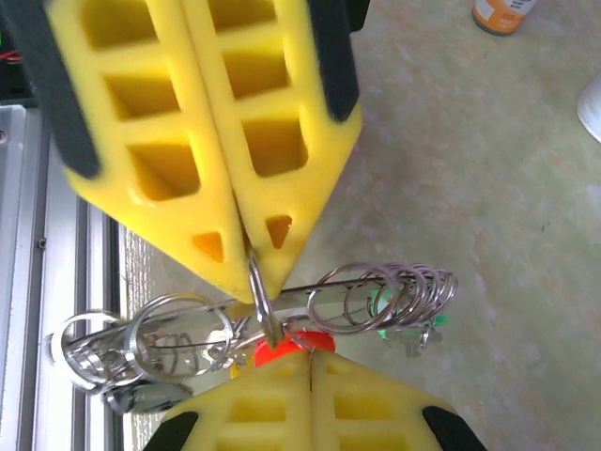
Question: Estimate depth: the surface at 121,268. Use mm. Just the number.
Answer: 259

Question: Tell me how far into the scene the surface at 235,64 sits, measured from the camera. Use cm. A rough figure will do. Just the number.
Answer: 6

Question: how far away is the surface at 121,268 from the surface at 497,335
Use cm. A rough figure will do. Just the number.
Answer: 28

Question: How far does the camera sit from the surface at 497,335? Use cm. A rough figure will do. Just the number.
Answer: 27

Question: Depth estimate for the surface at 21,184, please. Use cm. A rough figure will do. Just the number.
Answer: 27

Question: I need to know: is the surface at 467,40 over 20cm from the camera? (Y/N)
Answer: Y

